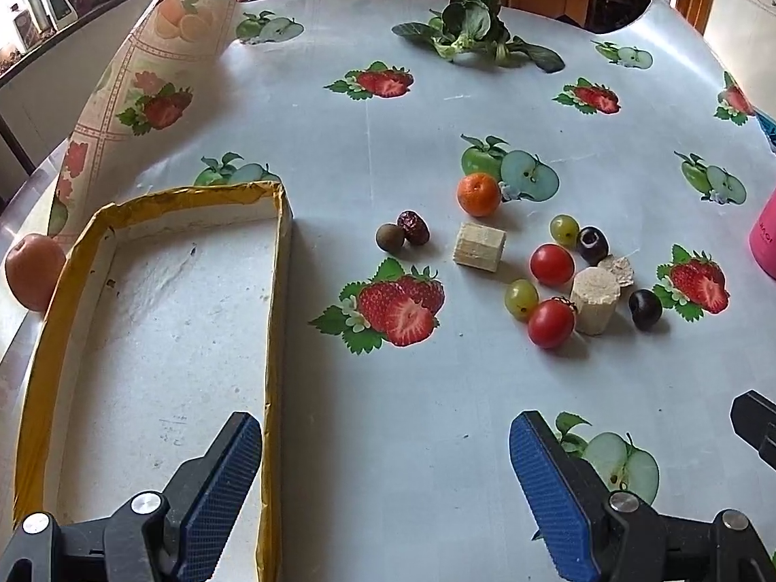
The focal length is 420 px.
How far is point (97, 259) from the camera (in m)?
0.305
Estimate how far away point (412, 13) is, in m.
0.463
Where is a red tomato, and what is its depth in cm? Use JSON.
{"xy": [550, 264], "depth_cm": 27.9}
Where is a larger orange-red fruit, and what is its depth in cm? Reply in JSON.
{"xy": [32, 262], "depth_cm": 28.0}
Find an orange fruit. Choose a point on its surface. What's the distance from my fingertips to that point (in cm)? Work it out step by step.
Where the fingertips would meet: pixel (383, 416), depth ~ 13.1 cm
Orange fruit: pixel (479, 191), depth ~ 31.1 cm
Forward = object depth - fingertip depth = 31.1 - 13.1 = 18.0 cm
Right of the fingertips ~ 7.4 cm
Down from the fingertips ~ -12.5 cm
Total distance = sqrt(forward**2 + right**2 + down**2) = sqrt(18.0**2 + 7.4**2 + (-12.5)**2) = 23.1 cm
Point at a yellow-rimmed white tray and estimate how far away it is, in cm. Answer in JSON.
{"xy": [161, 338], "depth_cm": 28.5}
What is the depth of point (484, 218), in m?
0.332
